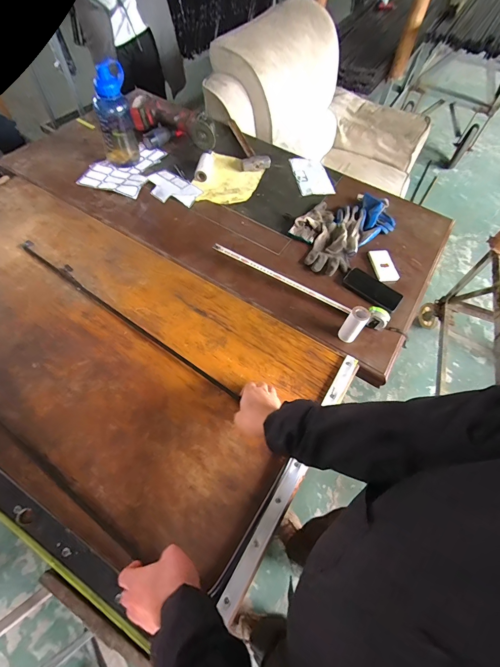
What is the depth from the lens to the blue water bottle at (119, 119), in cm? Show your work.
Opposite edges: (103, 61), (124, 166)
Physical size across the line of sight ≈ 33.6 cm
Apparent size = √((124 − 103)² + (166 − 61)²) = 107 px
Focal length ≈ 320 px
Depth = focal length × physical size ÷ apparent size = 320 × 33.6 ÷ 107 = 100.5 cm
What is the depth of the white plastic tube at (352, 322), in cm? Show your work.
Opposite edges: (365, 308), (343, 341)
Physical size across the line of sight ≈ 9.6 cm
Apparent size = √((365 − 343)² + (341 − 308)²) = 40 px
Depth = focal length × physical size ÷ apparent size = 320 × 9.6 ÷ 40 = 76.8 cm
